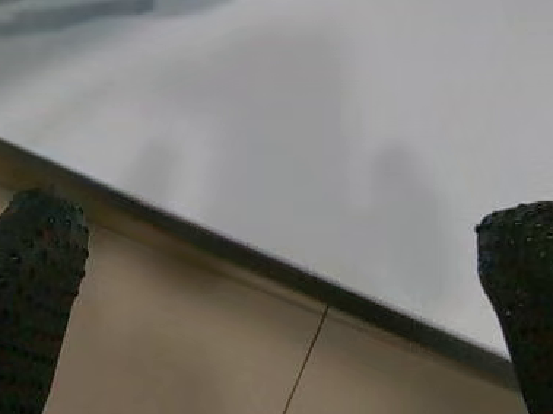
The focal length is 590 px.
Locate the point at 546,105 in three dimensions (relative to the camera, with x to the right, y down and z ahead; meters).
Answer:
(0.096, -0.036, 0.212)

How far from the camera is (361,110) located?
0.708ft

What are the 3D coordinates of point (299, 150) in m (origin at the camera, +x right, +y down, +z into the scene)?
(0.008, -0.020, 0.207)

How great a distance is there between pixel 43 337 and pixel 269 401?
2.519ft

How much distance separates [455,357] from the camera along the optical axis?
176 mm

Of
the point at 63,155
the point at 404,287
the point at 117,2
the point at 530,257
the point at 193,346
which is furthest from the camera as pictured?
the point at 193,346

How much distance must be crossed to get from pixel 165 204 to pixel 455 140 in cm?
10.2

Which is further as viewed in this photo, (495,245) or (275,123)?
(275,123)

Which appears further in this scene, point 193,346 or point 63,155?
point 193,346

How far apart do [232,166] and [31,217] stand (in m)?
0.126

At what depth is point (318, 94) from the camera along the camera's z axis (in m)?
0.221

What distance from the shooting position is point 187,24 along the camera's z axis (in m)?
0.244

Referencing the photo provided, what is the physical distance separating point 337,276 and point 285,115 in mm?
66

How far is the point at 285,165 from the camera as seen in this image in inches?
8.06

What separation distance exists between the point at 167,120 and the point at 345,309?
9.5 centimetres

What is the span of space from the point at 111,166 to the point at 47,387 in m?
0.135

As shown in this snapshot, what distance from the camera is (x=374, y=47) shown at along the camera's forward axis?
0.232 m

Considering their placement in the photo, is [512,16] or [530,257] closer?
[530,257]

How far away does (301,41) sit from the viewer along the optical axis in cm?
23.6

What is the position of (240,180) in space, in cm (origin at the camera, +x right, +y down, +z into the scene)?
(-1.3, -0.9, 20.2)

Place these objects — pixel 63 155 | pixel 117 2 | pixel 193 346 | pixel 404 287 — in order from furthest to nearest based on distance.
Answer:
pixel 193 346, pixel 117 2, pixel 63 155, pixel 404 287

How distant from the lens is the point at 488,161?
201mm

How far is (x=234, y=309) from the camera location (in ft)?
2.810
